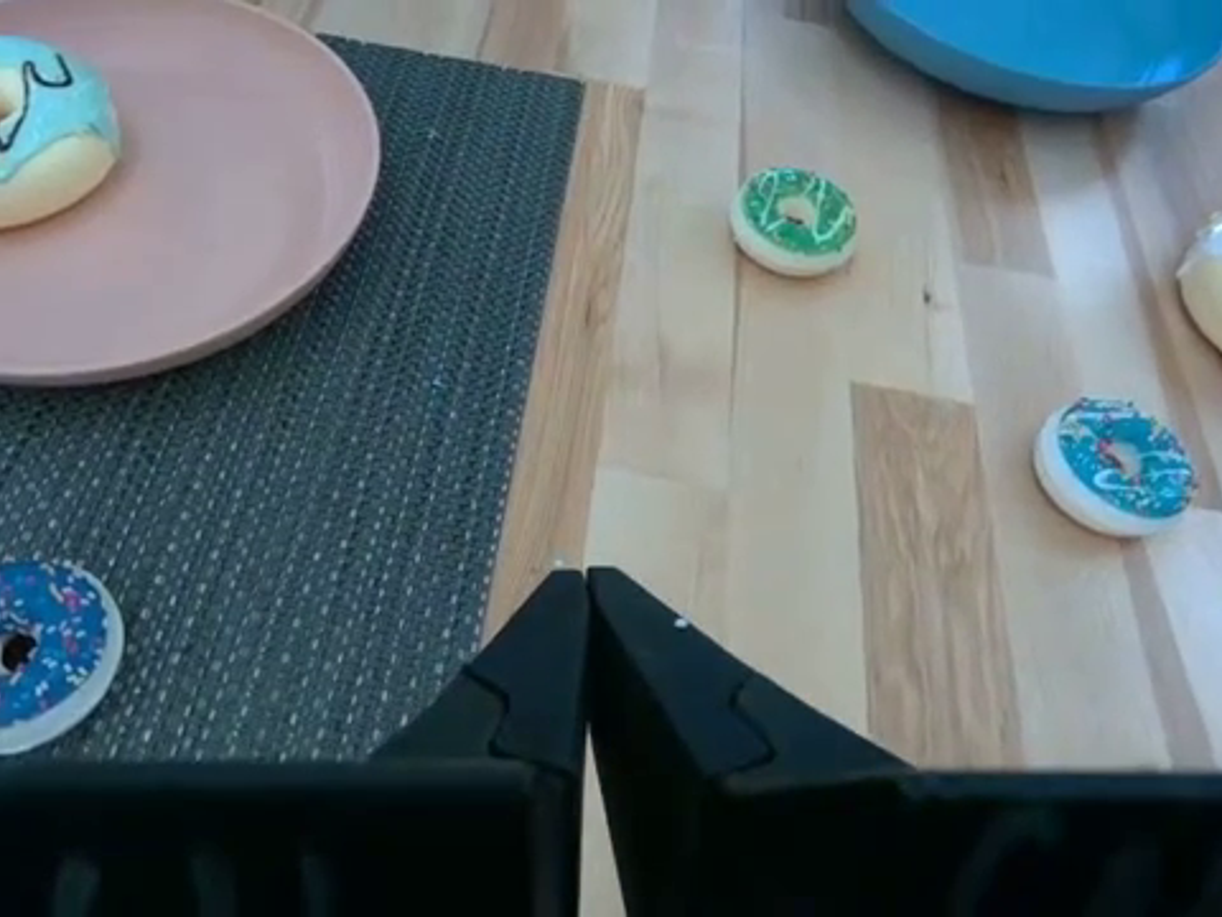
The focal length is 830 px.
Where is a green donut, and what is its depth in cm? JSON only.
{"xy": [790, 194], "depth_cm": 32.0}
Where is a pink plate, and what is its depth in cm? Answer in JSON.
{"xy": [105, 294], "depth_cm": 27.7}
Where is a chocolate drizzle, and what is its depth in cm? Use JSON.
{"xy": [36, 77], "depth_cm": 28.5}
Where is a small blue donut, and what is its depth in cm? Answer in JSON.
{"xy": [8, 645], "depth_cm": 20.9}
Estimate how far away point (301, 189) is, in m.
0.31
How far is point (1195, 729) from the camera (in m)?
0.24
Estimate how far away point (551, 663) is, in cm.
7.7
